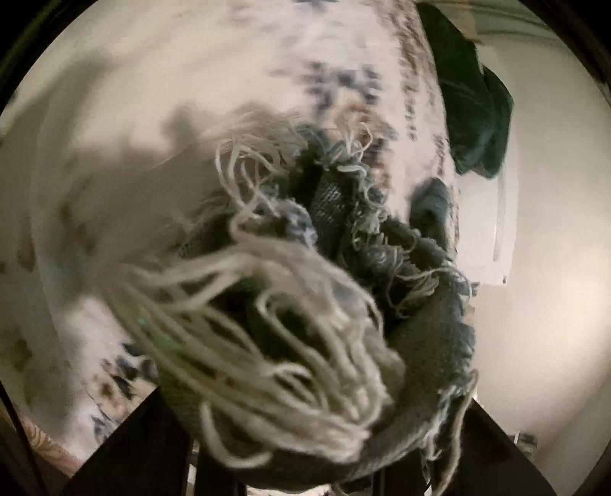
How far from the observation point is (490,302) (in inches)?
54.33

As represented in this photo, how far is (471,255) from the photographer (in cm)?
132.1

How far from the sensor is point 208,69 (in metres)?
0.200

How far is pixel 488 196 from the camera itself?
1150 millimetres

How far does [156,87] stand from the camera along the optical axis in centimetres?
16.9

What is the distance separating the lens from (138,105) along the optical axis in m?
0.163

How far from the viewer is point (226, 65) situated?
8.42 inches

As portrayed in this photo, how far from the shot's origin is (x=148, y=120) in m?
0.175
